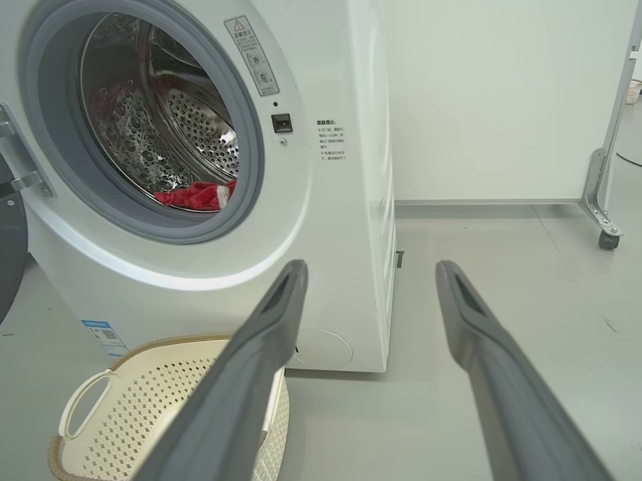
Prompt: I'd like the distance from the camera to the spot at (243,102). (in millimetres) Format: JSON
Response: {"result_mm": 402}

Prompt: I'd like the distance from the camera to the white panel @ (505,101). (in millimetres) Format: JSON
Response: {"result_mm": 826}

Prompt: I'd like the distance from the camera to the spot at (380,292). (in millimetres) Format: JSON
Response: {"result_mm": 521}

